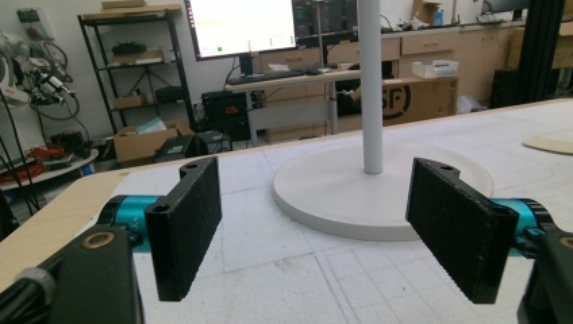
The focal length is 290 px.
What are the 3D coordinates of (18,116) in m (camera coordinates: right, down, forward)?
(-2.080, -0.349, 2.257)

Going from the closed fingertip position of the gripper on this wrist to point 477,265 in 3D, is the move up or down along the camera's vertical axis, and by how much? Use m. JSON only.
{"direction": "down", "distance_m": 0.018}

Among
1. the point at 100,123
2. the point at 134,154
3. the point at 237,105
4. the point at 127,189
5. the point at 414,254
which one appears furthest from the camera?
the point at 100,123

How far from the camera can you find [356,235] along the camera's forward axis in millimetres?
217

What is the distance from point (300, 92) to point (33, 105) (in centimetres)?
226.6

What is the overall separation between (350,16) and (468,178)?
185.8 cm

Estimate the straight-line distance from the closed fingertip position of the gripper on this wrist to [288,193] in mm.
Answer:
163

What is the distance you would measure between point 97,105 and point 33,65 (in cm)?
60.8

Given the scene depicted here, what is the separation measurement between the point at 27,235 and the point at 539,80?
1649 millimetres

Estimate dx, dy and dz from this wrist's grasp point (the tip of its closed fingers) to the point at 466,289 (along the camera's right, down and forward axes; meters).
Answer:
(0.037, 0.025, -0.039)

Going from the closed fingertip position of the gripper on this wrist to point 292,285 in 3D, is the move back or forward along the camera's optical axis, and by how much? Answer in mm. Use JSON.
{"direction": "forward", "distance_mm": 68}

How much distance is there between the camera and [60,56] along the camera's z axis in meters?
2.649

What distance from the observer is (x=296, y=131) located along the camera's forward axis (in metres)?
2.621

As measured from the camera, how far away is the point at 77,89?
276.1 centimetres

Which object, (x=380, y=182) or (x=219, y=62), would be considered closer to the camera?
(x=380, y=182)

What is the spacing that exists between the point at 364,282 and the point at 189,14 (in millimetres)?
1720

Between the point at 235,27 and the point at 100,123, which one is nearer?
the point at 235,27

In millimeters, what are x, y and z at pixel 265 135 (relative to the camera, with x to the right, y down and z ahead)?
(-193, -239, 2693)

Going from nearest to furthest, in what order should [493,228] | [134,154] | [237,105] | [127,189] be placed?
[493,228] < [127,189] < [134,154] < [237,105]

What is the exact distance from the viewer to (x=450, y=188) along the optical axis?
0.081 meters

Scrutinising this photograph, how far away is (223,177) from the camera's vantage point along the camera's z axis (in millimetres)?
358

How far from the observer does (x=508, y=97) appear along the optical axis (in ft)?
8.502

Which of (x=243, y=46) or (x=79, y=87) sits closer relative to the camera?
(x=243, y=46)

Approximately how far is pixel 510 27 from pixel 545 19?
216.0cm

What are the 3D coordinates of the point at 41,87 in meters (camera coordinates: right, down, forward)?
(-1.887, -0.576, 2.238)

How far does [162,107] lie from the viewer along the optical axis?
288.9 cm

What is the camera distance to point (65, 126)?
275.4 cm
